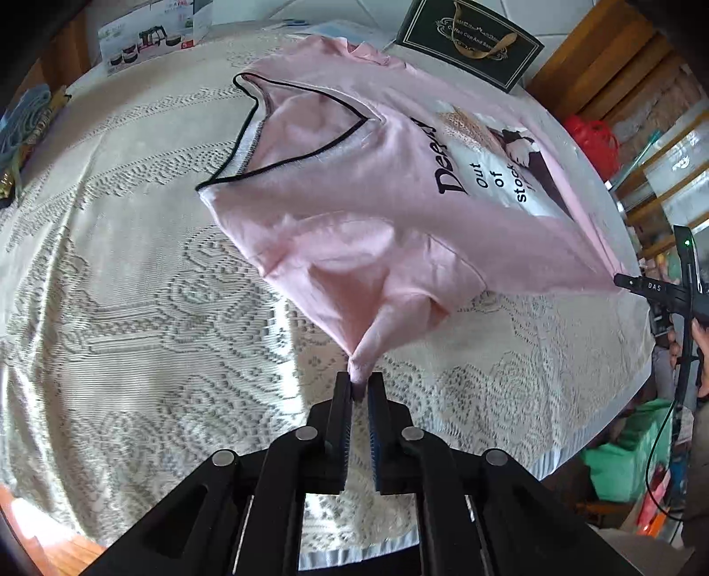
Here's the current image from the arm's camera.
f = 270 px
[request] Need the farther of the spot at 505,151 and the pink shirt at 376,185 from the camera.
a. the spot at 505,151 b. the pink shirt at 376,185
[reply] a
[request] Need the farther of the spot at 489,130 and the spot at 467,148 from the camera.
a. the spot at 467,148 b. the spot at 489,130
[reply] b
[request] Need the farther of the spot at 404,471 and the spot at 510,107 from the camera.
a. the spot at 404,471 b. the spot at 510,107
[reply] b
